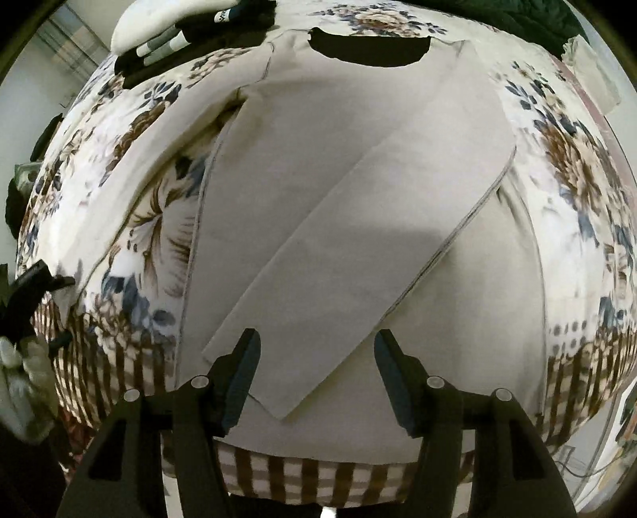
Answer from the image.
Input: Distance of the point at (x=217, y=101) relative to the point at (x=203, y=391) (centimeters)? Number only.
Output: 25
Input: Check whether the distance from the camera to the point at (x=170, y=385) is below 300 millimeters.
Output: yep
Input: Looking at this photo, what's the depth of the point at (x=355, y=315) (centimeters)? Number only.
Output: 14
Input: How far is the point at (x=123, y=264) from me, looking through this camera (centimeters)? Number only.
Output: 18
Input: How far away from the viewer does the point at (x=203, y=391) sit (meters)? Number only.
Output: 0.07
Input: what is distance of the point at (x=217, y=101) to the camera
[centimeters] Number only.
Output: 19
